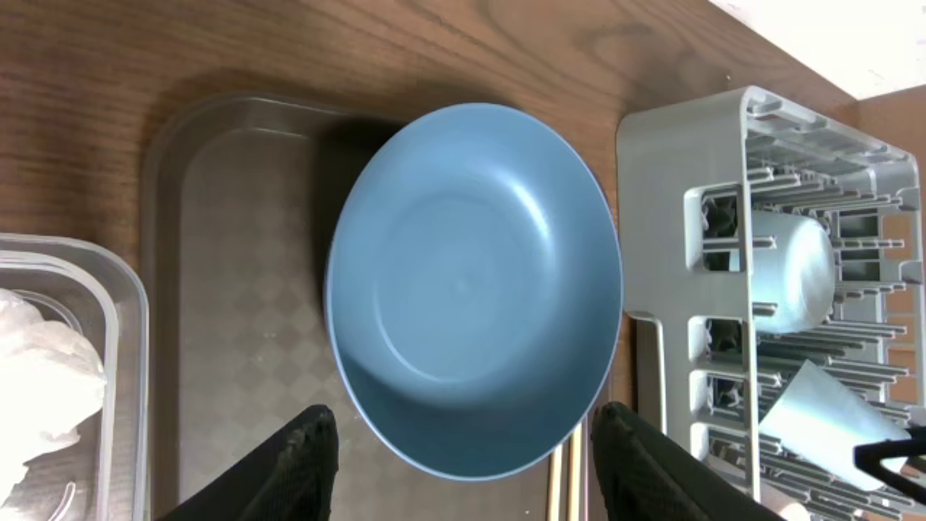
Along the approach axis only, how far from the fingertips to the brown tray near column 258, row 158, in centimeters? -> 15.7
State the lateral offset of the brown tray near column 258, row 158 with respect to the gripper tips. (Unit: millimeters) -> left 102
